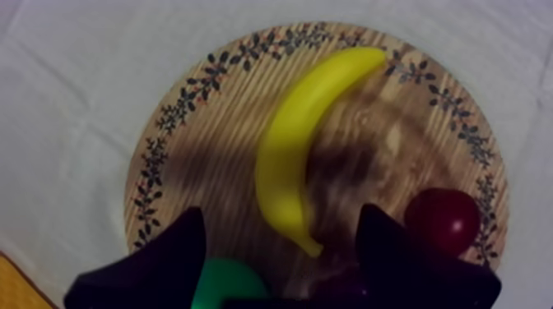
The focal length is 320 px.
- distance between the surface at 518,210 and the surface at 239,251: 255 millimeters
- distance between the surface at 5,216 and the surface at 399,149: 440 millimeters
- distance between the surface at 90,136 and the surface at 410,76: 290 millimeters
